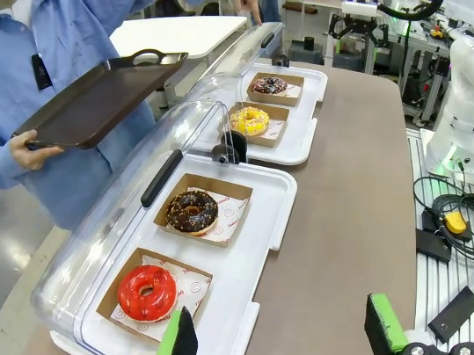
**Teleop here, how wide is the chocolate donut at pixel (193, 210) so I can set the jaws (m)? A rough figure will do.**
0.09 m

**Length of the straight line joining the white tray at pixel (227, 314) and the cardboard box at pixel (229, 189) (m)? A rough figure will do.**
0.24 m

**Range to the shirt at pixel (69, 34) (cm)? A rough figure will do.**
47 cm

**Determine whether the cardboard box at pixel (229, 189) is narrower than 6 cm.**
no

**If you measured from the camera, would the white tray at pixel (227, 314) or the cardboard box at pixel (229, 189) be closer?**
the white tray

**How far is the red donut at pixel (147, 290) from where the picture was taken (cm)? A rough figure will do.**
45 cm

